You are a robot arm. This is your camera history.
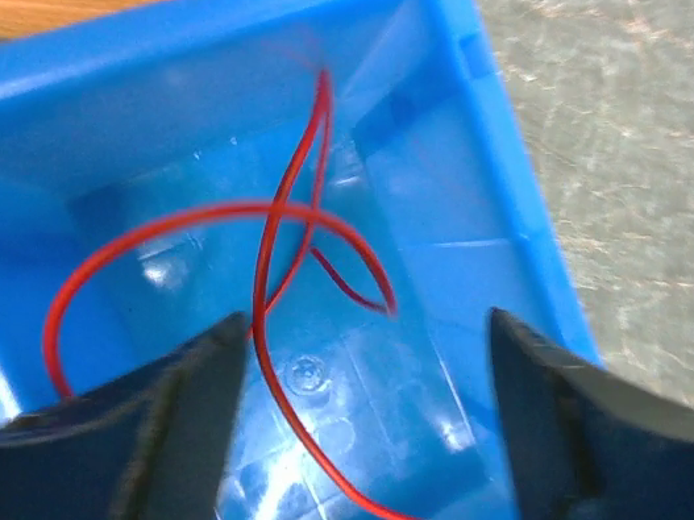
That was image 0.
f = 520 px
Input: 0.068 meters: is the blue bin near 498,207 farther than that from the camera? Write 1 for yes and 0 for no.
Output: 1
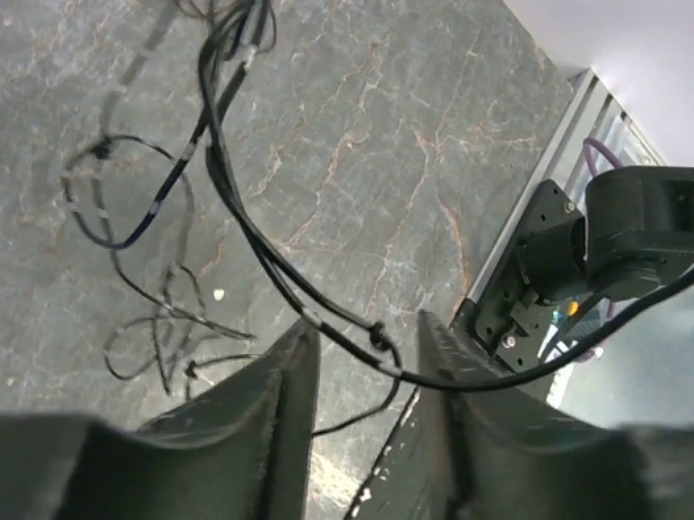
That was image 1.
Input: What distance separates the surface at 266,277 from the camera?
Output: About 0.34 meters.
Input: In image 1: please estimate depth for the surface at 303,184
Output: About 0.37 meters.
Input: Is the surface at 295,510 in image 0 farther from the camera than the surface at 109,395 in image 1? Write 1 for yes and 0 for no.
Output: 0
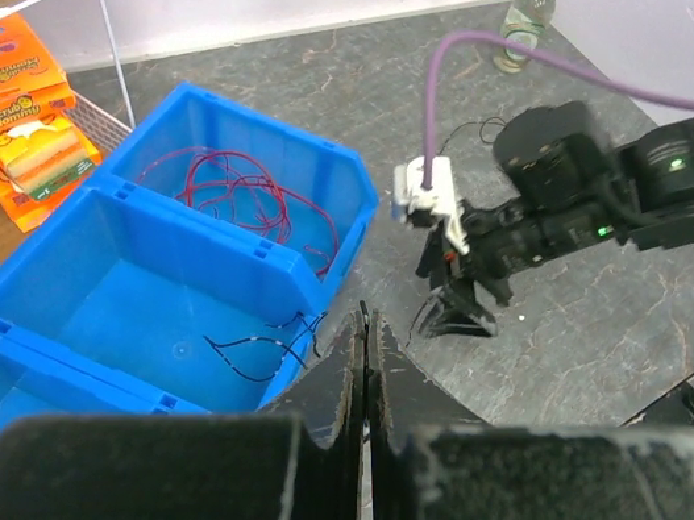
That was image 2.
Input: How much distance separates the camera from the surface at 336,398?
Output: About 0.09 meters.
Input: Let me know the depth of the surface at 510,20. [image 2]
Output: About 0.79 meters.
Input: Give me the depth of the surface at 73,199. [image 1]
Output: About 0.29 meters.
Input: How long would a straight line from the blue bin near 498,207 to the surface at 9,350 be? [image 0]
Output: About 0.13 meters.
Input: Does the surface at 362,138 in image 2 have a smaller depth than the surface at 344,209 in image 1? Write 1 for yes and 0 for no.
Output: 0
